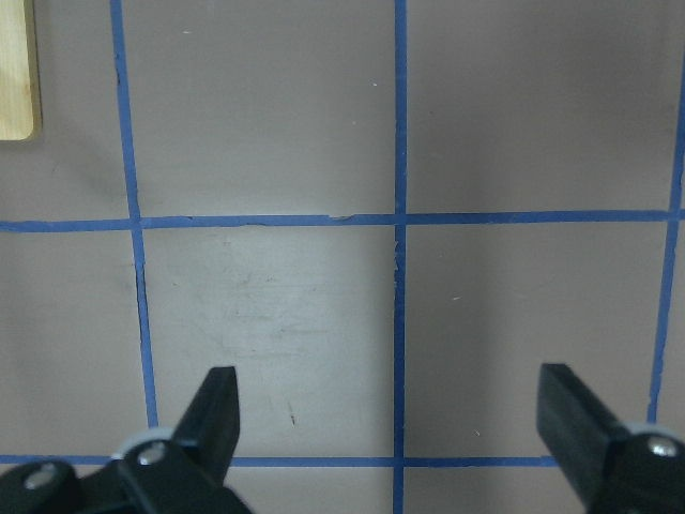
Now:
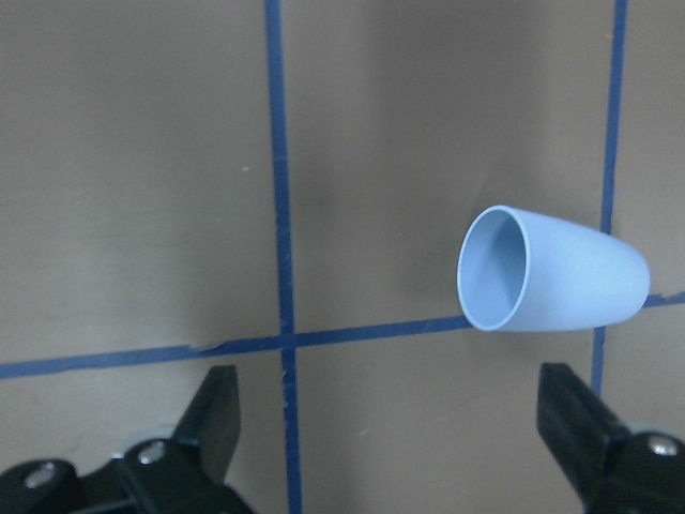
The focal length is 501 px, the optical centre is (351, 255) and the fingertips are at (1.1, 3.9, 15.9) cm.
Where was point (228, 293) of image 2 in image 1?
[358, 178]
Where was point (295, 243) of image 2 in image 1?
[410, 144]
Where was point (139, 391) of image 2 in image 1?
[291, 246]
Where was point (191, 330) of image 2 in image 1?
[329, 204]
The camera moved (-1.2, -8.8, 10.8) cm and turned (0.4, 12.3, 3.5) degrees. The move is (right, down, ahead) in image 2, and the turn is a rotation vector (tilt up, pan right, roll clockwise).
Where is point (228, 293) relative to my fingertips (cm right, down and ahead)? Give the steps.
In image 1: (358, 178)
Lens distortion: small
Without the rotation = (358, 178) rotated by (-0.4, -12.3, -3.5) degrees = (244, 183)
Parallax in y = 183 - 293 = -110 px
Pixels from centre = 183 - 255 = -72 px
Depth = (focal length × move down - pixels from centre × move ahead) / parallax = (501 × (-8.8) - (-72) × 10.8) / (-110) = (-4408.8 - (-777.6)) / (-110) = -3631.2 / (-110) = 33.0 cm
Right of the camera = (x - centre x) × depth / focal length = (228 - 351) × 33.0 / 501 = -8.1 cm
Down from the camera = (y - centre y) × depth / focal length = (293 - 255) × 33.0 / 501 = 2.5 cm
Offset = (right, down, depth) - fingertips = (-8.1, 2.5, 33.0) - (1.1, 3.9, 15.9) = (-9.2, -1.4, 17.1) cm
Would closing now pinch that exact spot? no
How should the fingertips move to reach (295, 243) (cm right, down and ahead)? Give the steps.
In image 1: (410, 144)
Lens distortion: small
Without the rotation = (410, 144) rotated by (-0.4, -12.3, -3.5) degrees = (295, 148)
Parallax in y = 148 - 243 = -95 px
Pixels from centre = 148 - 255 = -107 px
Depth = (focal length × move down - pixels from centre × move ahead) / parallax = (501 × (-8.8) - (-107) × 10.8) / (-95) = (-4408.8 - (-1155.6)) / (-95) = -3253.2 / (-95) = 34.2 cm
Right of the camera = (x - centre x) × depth / focal length = (295 - 351) × 34.2 / 501 = -3.8 cm
Down from the camera = (y - centre y) × depth / focal length = (243 - 255) × 34.2 / 501 = -0.8 cm
Offset = (right, down, depth) - fingertips = (-3.8, -0.8, 34.2) - (1.1, 3.9, 15.9) = (-4.9, -4.7, 18.3) cm
Would closing now pinch that exact spot? no
